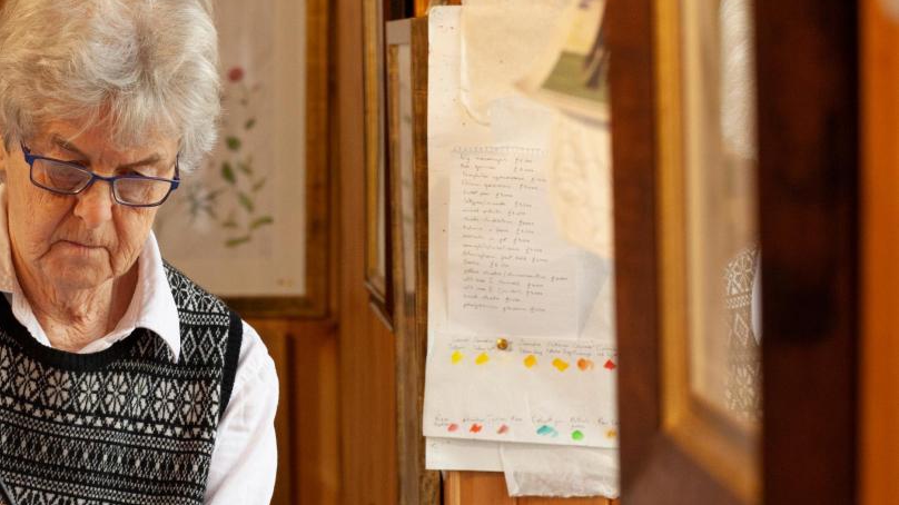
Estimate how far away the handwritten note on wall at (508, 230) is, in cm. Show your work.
Edge pixels: (508, 145), (508, 339)
True span ~ 16.9 cm
Span in pixels = 339 - 145 = 194 px
Focal length ~ 3300 px
Distance from the camera = focal length * true span / span in pixels = 3300 * 16.9 / 194 = 287.5 cm
